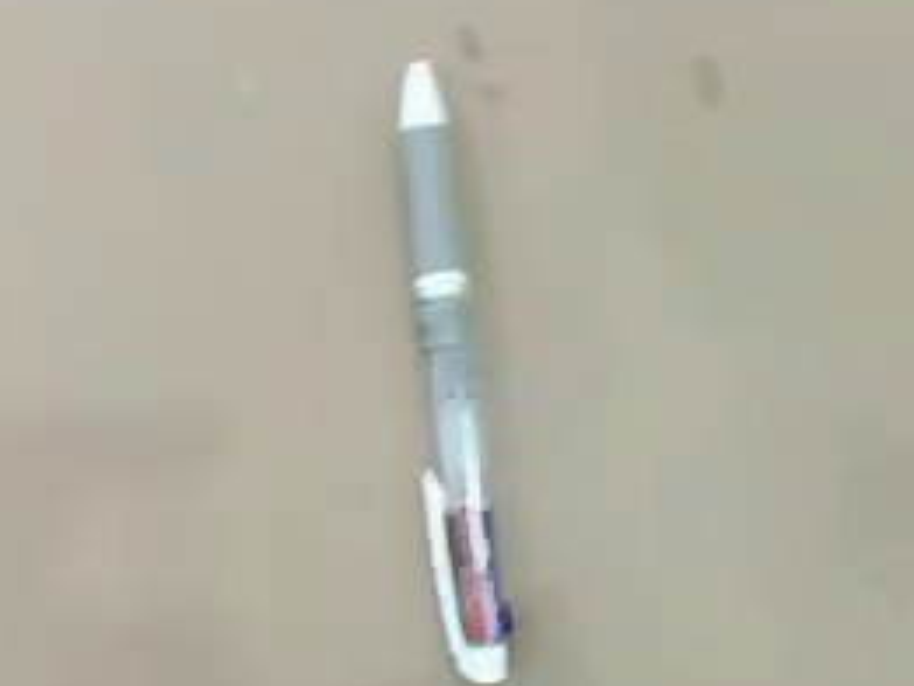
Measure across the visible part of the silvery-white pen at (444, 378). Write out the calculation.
Physical size: about 14.0 cm
Edge pixels: (406, 72), (482, 680)
Size in pixels = sqrt((482 - 406)^2 + (680 - 72)^2) = 613 px
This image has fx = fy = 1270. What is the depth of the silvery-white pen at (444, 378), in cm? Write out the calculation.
Distance from the camera = focal length * physical size / size in pixels = 1270 * 14.0 / 613 = 29.0 cm
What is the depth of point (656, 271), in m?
0.300
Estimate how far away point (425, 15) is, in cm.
29.2
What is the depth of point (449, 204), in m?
0.284
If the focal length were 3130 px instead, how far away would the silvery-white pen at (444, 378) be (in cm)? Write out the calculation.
Distance from the camera = focal length * physical size / size in pixels = 3130 * 14.0 / 613 = 71.5 cm
